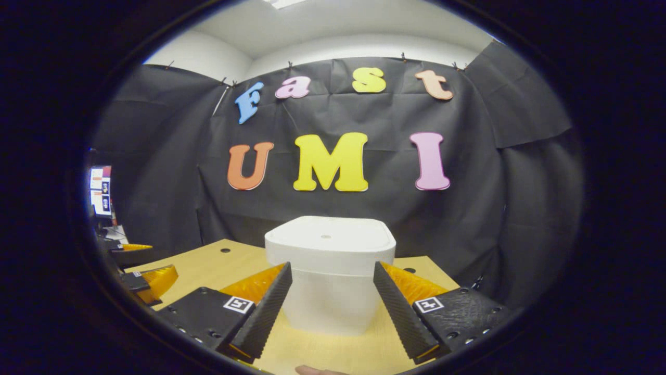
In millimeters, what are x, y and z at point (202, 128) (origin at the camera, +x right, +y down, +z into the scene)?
(-878, -486, 758)

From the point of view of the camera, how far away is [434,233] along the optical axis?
2.142ft

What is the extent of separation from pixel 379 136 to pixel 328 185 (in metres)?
0.348

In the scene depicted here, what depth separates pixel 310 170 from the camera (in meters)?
0.768

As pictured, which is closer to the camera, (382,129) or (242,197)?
(382,129)

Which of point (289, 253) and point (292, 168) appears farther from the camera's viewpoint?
point (292, 168)

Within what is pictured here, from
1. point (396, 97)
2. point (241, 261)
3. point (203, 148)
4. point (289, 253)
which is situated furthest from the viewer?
point (203, 148)

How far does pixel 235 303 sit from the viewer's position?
0.060m

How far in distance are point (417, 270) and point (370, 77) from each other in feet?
3.687

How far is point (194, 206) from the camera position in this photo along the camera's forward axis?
791mm

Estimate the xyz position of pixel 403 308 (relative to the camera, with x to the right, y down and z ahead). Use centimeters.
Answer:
(4.2, 7.9, 7.1)

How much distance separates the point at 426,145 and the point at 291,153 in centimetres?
64.8

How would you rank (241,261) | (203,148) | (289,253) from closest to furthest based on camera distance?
1. (289,253)
2. (241,261)
3. (203,148)

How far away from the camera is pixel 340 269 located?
0.197 meters

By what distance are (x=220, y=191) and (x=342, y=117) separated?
0.832 m

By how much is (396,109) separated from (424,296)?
0.867 meters

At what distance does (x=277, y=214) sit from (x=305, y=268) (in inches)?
24.97

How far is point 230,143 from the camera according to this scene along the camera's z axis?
841 millimetres

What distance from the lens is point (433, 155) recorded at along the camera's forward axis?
0.632m

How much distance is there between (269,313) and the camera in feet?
0.244

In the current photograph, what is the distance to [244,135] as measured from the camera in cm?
83.4

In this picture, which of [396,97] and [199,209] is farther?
[199,209]

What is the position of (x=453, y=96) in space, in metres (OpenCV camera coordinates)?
(0.640, -0.590, 0.565)
